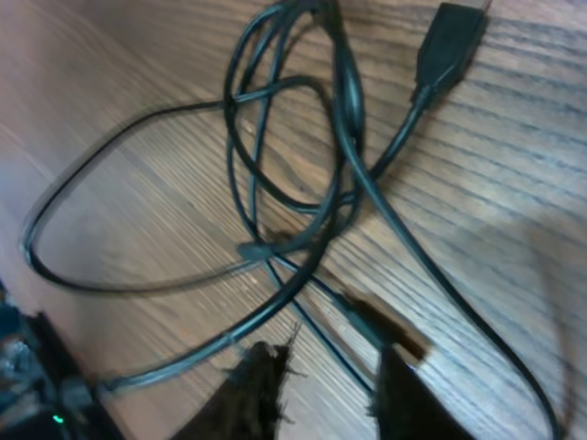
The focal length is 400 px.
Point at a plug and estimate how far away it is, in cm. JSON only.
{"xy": [456, 28], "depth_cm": 13.5}
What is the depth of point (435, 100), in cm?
15.3
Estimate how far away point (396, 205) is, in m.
0.171
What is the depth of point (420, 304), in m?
0.173
